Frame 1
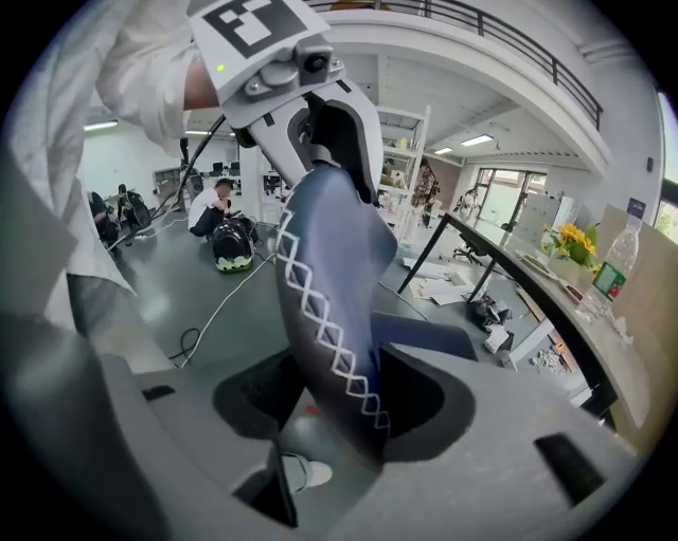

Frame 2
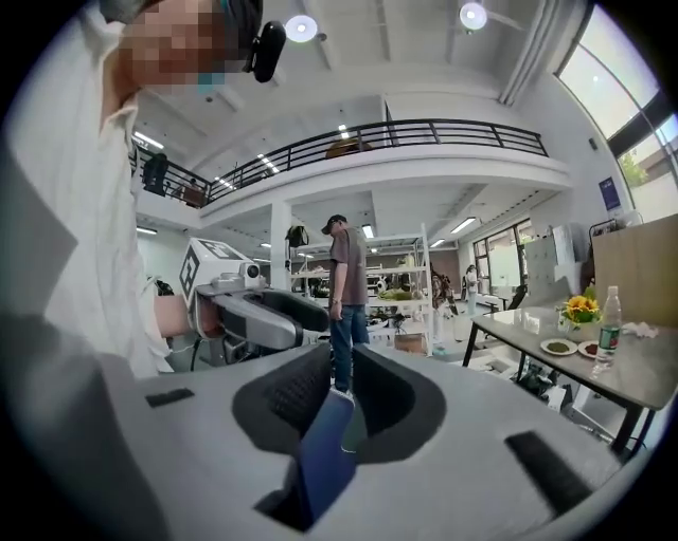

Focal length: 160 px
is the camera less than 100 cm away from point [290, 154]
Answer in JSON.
{"answer": false}
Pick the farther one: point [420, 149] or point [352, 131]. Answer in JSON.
{"answer": "point [352, 131]"}
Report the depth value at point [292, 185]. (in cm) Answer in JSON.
{"answer_cm": 245.9}
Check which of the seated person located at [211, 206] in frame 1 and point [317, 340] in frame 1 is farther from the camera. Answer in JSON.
{"answer": "seated person located at [211, 206] in frame 1"}
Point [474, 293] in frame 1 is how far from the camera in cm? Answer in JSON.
{"answer_cm": 116.3}
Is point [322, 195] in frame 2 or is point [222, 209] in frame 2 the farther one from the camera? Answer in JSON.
{"answer": "point [222, 209] in frame 2"}
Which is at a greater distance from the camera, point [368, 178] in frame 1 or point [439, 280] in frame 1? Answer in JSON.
{"answer": "point [439, 280] in frame 1"}
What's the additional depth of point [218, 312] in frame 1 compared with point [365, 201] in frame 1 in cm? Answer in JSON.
{"answer_cm": 74.5}
